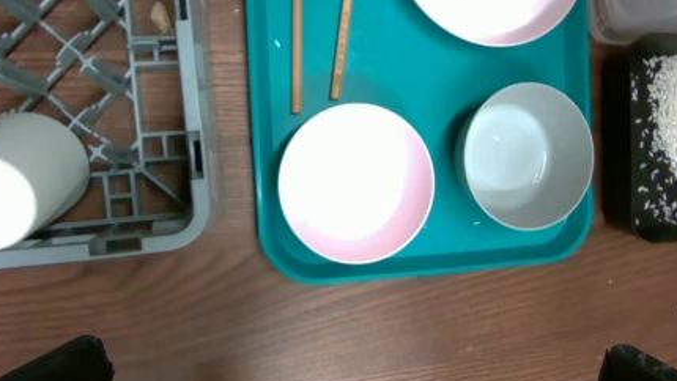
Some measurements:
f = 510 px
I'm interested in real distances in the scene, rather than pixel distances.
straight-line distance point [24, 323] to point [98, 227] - 9.4 cm
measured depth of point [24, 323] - 38.7 cm
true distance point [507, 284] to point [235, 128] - 27.8 cm
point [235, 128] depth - 41.2 cm
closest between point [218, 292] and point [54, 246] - point [54, 246]
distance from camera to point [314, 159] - 39.6 cm
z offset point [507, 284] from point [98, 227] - 8.7 cm
